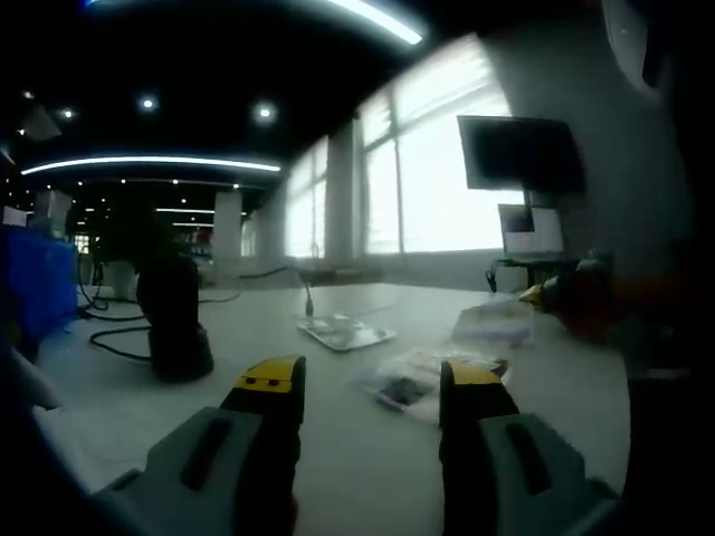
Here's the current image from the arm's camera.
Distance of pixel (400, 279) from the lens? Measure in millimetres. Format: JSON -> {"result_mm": 2122}
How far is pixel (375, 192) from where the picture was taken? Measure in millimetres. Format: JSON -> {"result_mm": 2378}
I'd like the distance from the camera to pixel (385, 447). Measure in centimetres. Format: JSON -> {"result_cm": 14}
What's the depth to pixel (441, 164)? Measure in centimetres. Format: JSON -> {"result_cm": 170}
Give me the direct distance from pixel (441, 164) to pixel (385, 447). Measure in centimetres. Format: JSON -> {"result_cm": 192}
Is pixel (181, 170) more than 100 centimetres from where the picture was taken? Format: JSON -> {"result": true}
